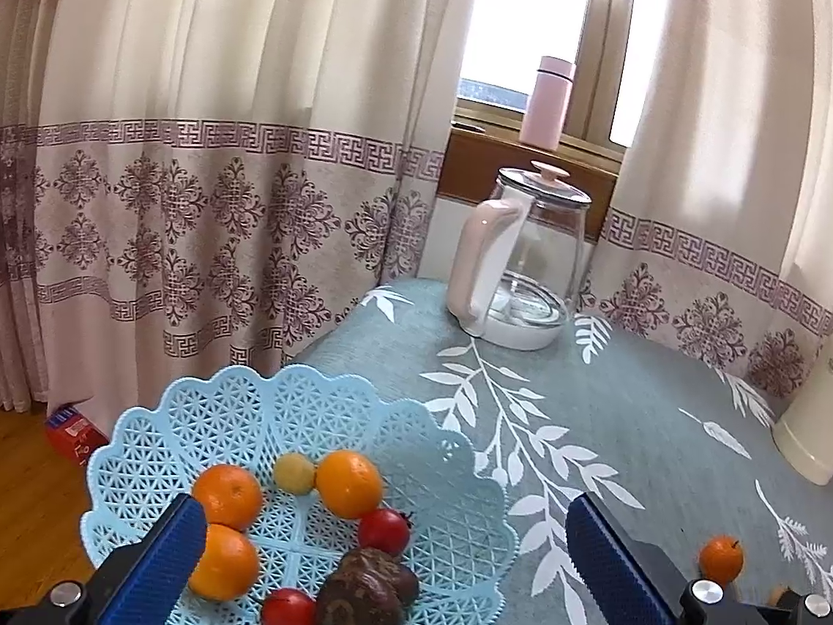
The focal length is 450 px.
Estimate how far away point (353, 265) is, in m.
0.706
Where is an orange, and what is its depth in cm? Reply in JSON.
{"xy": [348, 482], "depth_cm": 25.5}
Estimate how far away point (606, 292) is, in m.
0.616
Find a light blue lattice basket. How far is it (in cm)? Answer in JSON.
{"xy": [238, 416], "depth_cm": 28.2}
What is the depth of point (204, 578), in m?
0.183
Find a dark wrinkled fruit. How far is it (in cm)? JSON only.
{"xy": [360, 611], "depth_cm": 17.0}
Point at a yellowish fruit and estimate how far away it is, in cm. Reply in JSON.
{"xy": [291, 469], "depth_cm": 26.7}
